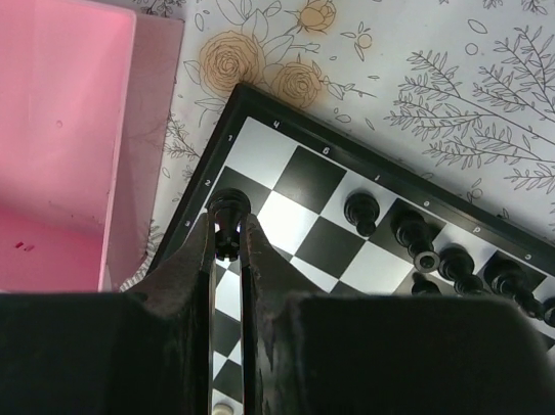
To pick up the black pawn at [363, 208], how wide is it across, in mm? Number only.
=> 18
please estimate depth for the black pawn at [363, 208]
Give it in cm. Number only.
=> 22
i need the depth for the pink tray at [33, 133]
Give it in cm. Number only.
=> 27
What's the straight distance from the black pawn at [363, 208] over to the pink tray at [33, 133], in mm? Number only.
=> 220
